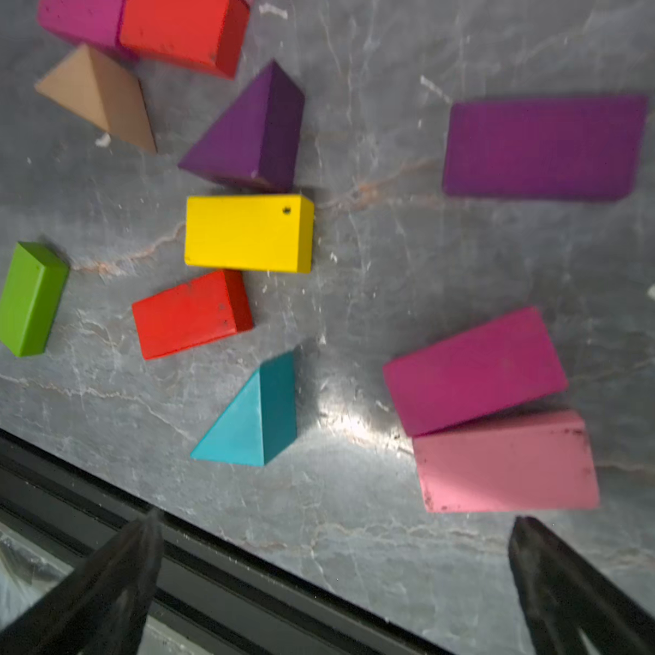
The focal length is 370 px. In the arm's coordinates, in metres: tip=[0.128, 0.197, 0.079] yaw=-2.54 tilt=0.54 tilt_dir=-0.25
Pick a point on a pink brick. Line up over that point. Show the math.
Pink brick: at (490, 369)
Going straight down, the gripper lands at: (398, 438)
Error right in the image ≈ 0.037 m
Error up in the image ≈ 0.034 m
Image right, in the arm's axes = (cos(yaw), sin(yaw)) = (cos(-2.54), sin(-2.54)) = (-0.824, -0.566)
Image up, in the arm's axes = (-sin(yaw), cos(yaw)) = (0.566, -0.824)
Move = error right * image right + error up * image up = 0.037 * (-0.824, -0.566) + 0.034 * (0.566, -0.824) = (-0.011, -0.049) m
Target = tip + move = (0.128, 0.197) + (-0.011, -0.049) = (0.117, 0.148) m
Length of the move = sqrt((-0.011)^2 + (-0.049)^2) = 0.050 m
Lined up before the move (within 0.02 m)? 0.050 >= 0.02, so no
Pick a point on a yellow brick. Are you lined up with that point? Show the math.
Yellow brick: at (246, 233)
Going straight down, the gripper lands at: (398, 438)
Error right in the image ≈ -0.066 m
Error up in the image ≈ 0.084 m
Image right, in the arm's axes = (cos(yaw), sin(yaw)) = (cos(-2.54), sin(-2.54)) = (-0.824, -0.566)
Image up, in the arm's axes = (-sin(yaw), cos(yaw)) = (0.566, -0.824)
Move = error right * image right + error up * image up = -0.066 * (-0.824, -0.566) + 0.084 * (0.566, -0.824) = (0.102, -0.032) m
Target = tip + move = (0.128, 0.197) + (0.102, -0.032) = (0.230, 0.165) m
Length of the move = sqrt(0.102^2 + (-0.032)^2) = 0.107 m
Lined up (within 0.02 m)? 0.107 >= 0.02, so no
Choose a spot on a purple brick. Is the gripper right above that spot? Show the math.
Purple brick: at (556, 148)
Going straight down, the gripper lands at: (398, 438)
Error right in the image ≈ 0.054 m
Error up in the image ≈ 0.105 m
Image right, in the arm's axes = (cos(yaw), sin(yaw)) = (cos(-2.54), sin(-2.54)) = (-0.824, -0.566)
Image up, in the arm's axes = (-sin(yaw), cos(yaw)) = (0.566, -0.824)
Move = error right * image right + error up * image up = 0.054 * (-0.824, -0.566) + 0.105 * (0.566, -0.824) = (0.015, -0.117) m
Target = tip + move = (0.128, 0.197) + (0.015, -0.117) = (0.143, 0.080) m
Length of the move = sqrt(0.015^2 + (-0.117)^2) = 0.118 m
Lined up (within 0.02 m)? 0.118 >= 0.02, so no
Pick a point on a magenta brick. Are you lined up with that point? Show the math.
Magenta brick: at (83, 21)
Going straight down, the gripper lands at: (398, 438)
Error right in the image ≈ -0.161 m
Error up in the image ≈ 0.187 m
Image right, in the arm's axes = (cos(yaw), sin(yaw)) = (cos(-2.54), sin(-2.54)) = (-0.824, -0.566)
Image up, in the arm's axes = (-sin(yaw), cos(yaw)) = (0.566, -0.824)
Move = error right * image right + error up * image up = -0.161 * (-0.824, -0.566) + 0.187 * (0.566, -0.824) = (0.239, -0.063) m
Target = tip + move = (0.128, 0.197) + (0.239, -0.063) = (0.367, 0.134) m
Length of the move = sqrt(0.239^2 + (-0.063)^2) = 0.247 m
Lined up (within 0.02 m)? 0.247 >= 0.02, so no
